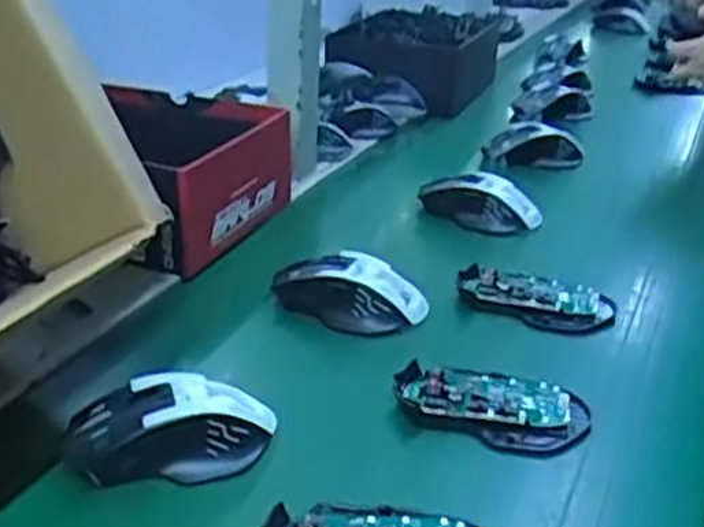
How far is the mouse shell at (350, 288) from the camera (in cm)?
64.2
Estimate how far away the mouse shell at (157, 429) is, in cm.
48.5
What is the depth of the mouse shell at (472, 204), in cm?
80.9
